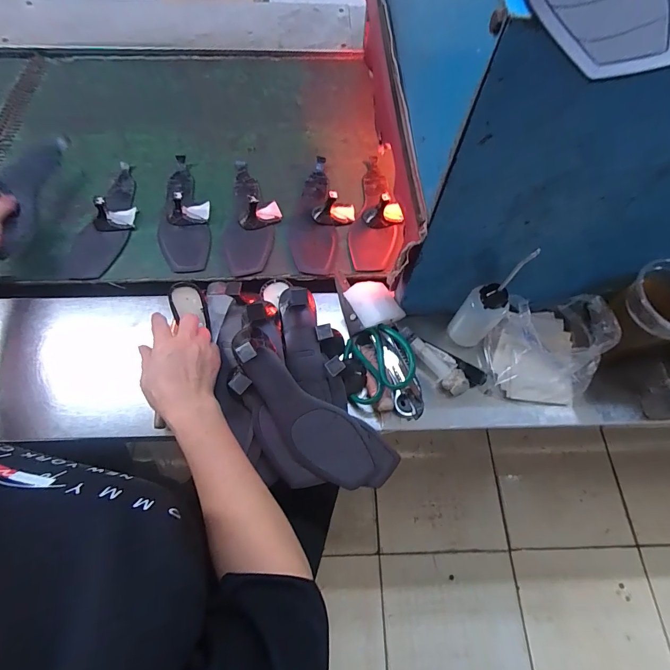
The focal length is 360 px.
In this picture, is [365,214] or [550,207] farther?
[365,214]

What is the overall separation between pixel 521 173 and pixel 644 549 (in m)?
1.401

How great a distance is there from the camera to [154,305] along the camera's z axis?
52.0 centimetres

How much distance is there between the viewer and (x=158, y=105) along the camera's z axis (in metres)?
0.724

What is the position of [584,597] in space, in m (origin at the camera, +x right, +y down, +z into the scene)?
(0.727, 0.766, 1.043)

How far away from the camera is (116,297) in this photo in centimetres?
51.2

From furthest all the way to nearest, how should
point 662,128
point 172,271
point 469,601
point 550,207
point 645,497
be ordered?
point 645,497, point 469,601, point 172,271, point 550,207, point 662,128

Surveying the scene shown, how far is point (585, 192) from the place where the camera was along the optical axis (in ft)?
1.006

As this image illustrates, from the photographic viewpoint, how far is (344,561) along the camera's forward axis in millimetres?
1073

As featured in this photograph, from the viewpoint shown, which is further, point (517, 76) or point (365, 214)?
point (365, 214)

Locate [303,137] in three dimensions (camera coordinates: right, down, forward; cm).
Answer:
(-5.9, -36.9, 66.8)

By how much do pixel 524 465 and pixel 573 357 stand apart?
93.3cm

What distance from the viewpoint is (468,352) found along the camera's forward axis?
0.491 metres

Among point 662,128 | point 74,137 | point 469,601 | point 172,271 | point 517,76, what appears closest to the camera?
point 517,76

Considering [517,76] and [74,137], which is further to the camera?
[74,137]

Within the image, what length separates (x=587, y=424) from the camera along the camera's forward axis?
0.454 m

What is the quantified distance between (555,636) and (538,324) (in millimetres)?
1058

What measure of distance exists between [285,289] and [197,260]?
0.185 meters

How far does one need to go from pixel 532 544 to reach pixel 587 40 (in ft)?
4.292

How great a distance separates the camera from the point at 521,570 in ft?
3.522

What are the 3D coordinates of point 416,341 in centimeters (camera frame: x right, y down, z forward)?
(10.5, 0.9, 46.1)

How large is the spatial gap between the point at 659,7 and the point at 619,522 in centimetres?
141.2

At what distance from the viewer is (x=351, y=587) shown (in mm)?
1043
